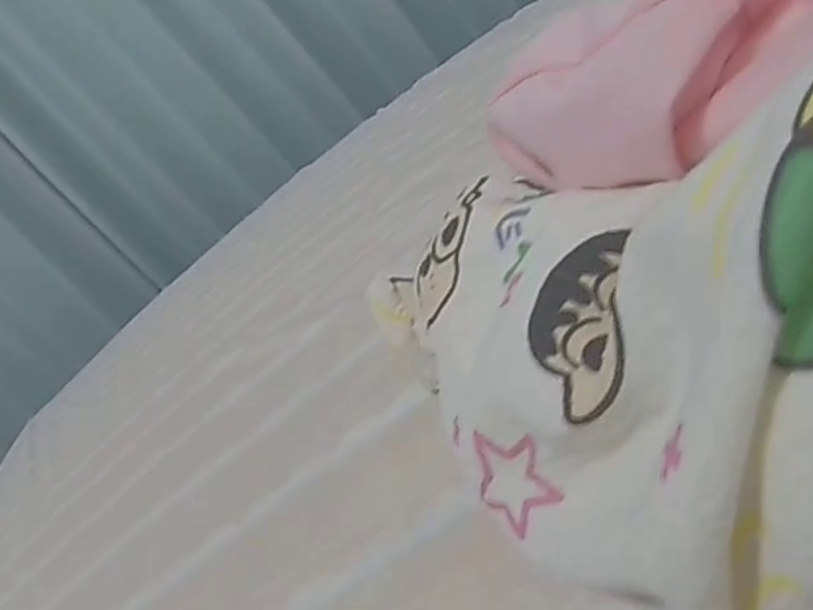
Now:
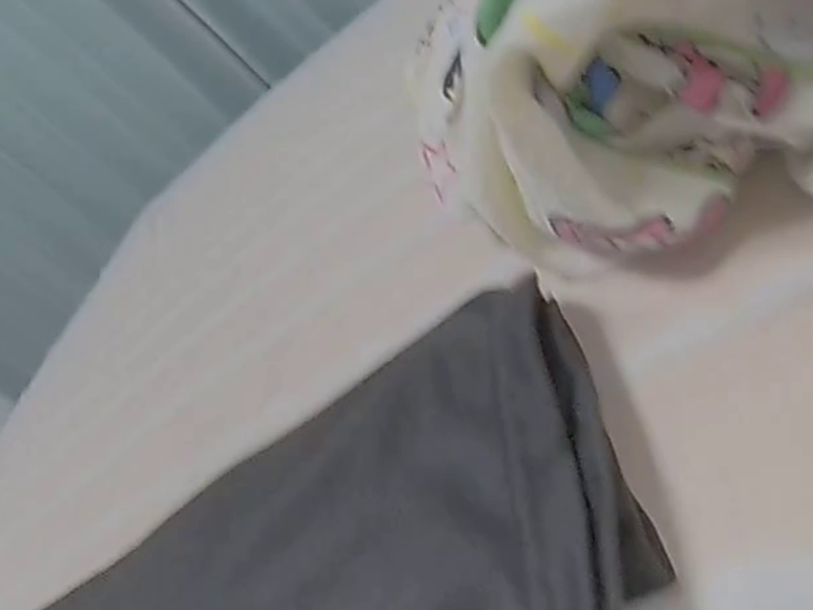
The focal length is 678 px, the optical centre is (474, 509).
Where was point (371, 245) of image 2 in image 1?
[341, 543]
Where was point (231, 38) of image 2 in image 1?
[112, 233]
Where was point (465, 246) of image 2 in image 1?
[523, 576]
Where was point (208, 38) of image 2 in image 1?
[88, 238]
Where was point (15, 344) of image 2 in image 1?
out of view
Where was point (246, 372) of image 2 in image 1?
out of view
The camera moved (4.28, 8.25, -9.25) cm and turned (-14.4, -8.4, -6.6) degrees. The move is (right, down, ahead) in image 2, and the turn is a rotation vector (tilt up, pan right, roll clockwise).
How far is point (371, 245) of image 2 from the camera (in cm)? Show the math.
In image 1: (341, 543)
Lens distortion: too large to triangulate
Depth by eye: about 33.0 cm
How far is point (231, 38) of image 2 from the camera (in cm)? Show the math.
In image 1: (112, 233)
Lens distortion: too large to triangulate
Depth by eye: about 131.4 cm
